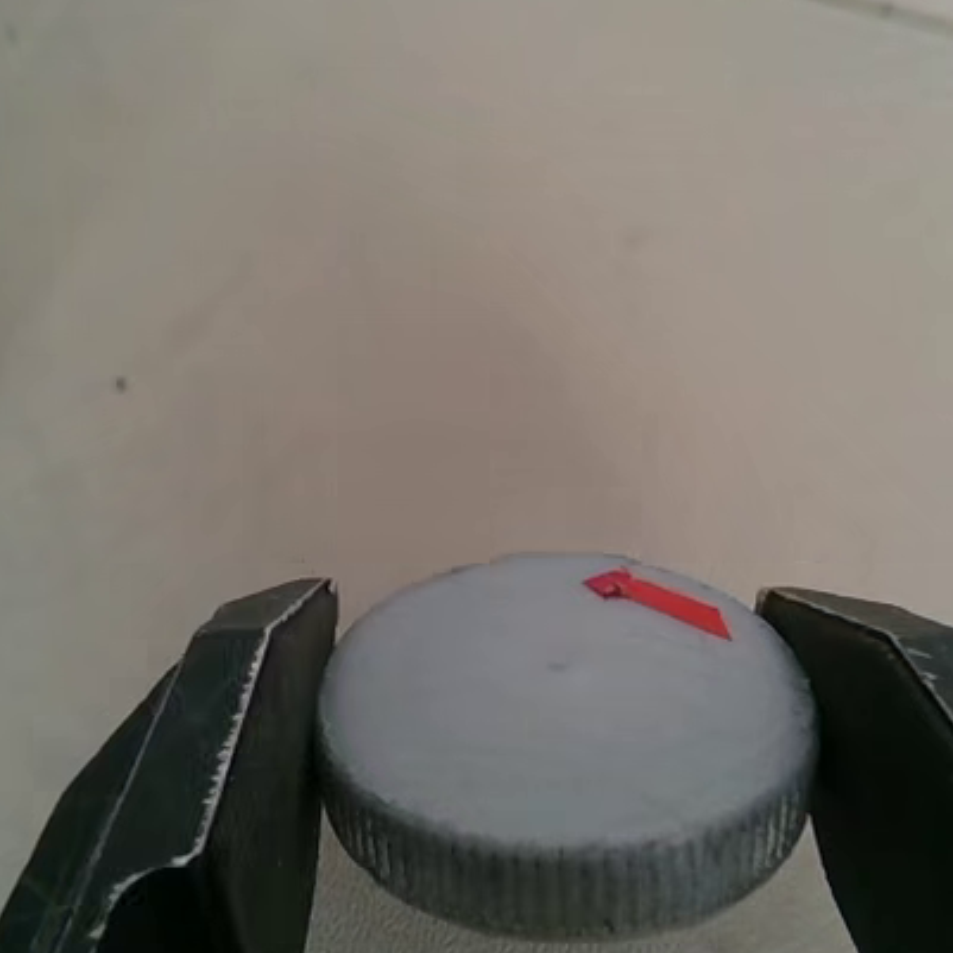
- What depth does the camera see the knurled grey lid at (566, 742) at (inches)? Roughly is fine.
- About 3 inches.
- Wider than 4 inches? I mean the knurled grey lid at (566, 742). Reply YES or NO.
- NO.
